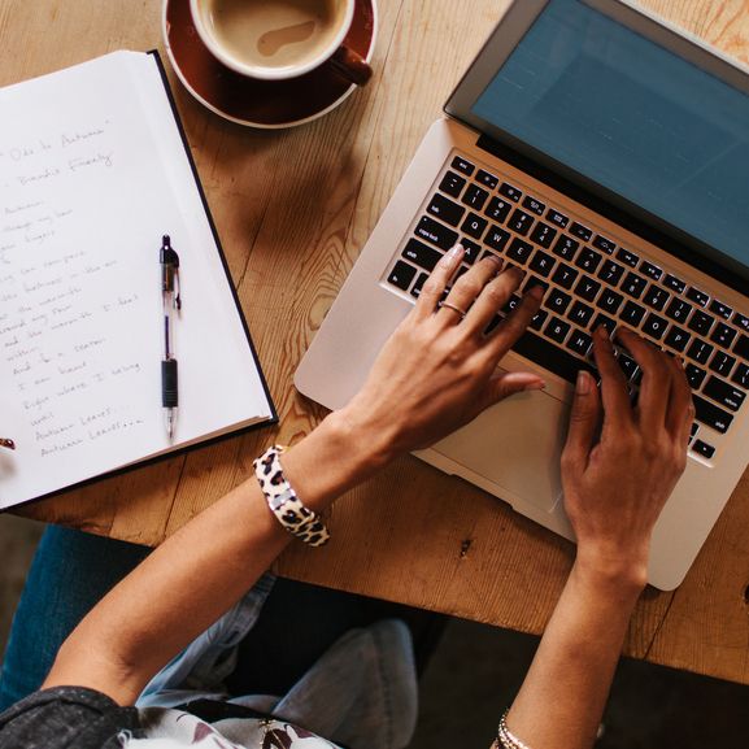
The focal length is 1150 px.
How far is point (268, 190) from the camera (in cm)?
81.4
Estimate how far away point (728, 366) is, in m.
0.794
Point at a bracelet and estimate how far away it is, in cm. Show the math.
Position in the image: (287, 500)
Edges: (260, 456), (317, 545)
Size in the image = sqrt((317 - 260)**2 + (545 - 456)**2) = 106 px
Real size ~ 7.2 cm
Depth = focal length * real size / size in the image = 1150 * 7.2 / 106 = 78.1 cm
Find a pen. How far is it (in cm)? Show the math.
Position in the image: (166, 306)
Edges: (166, 236), (169, 439)
Size in the image = sqrt((169 - 166)**2 + (439 - 236)**2) = 203 px
Real size ~ 13.9 cm
Depth = focal length * real size / size in the image = 1150 * 13.9 / 203 = 78.7 cm
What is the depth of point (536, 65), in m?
0.690
